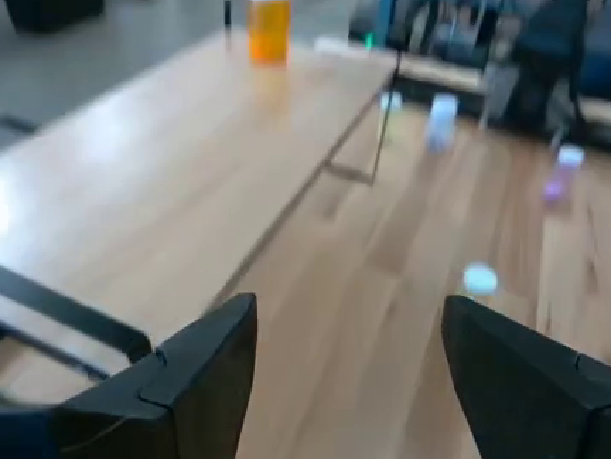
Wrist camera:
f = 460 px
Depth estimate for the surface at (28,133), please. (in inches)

81.9 in.

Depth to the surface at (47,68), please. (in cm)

257.0 cm.

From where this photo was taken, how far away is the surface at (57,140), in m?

0.331 m.

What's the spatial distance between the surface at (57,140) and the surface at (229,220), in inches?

6.0 in.

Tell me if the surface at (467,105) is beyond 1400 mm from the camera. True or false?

False.

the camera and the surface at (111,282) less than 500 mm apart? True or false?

True.

